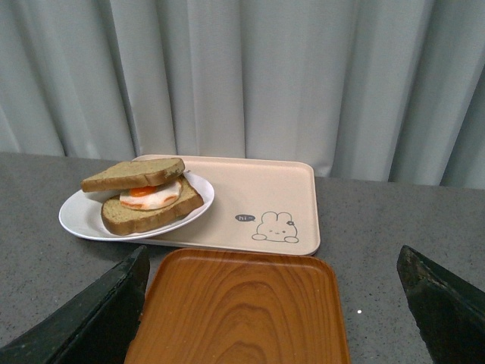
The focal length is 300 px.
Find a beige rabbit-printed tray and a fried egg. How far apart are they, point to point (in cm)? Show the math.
Beige rabbit-printed tray: pixel (263, 211), depth ≈ 49.3 cm
Fried egg: pixel (150, 197), depth ≈ 42.1 cm
Gap across the image ≈ 16.4 cm
Depth gap = 49.3 - 42.1 = 7.2 cm
Total distance = √(gap across the image² + depth gap²) = √(16.4² + 7.2²) = 17.9 cm
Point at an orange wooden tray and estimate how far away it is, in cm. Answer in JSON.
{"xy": [220, 306], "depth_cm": 34.2}
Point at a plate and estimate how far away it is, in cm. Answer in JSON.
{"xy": [79, 214], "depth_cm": 44.9}
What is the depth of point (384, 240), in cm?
43.7
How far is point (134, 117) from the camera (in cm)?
59.2
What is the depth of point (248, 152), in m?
0.626
